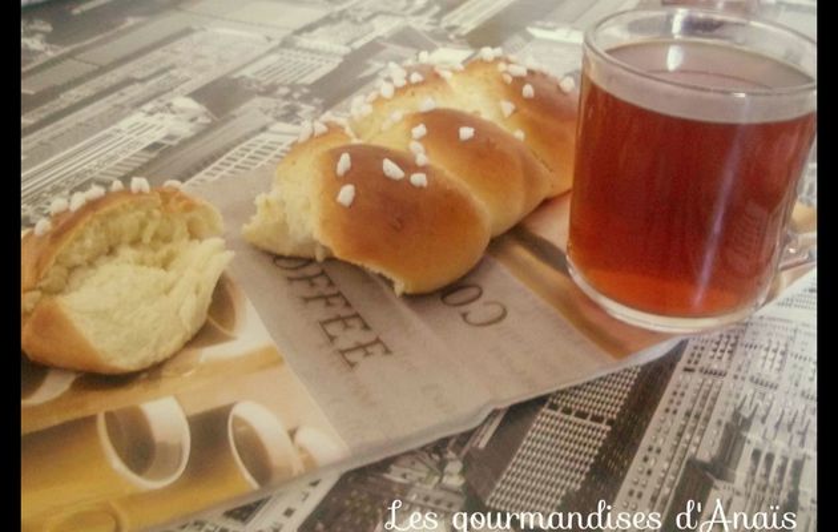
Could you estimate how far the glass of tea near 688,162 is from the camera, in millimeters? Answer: Around 401 millimeters.
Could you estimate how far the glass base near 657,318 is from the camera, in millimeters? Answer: Around 426 millimeters.
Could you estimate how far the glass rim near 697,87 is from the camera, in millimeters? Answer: Around 390 millimeters.
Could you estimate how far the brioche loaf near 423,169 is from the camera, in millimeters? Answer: Around 448 millimeters.
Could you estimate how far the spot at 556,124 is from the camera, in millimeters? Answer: Around 498 millimeters.
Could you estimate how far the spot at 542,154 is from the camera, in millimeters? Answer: Around 494 millimeters.
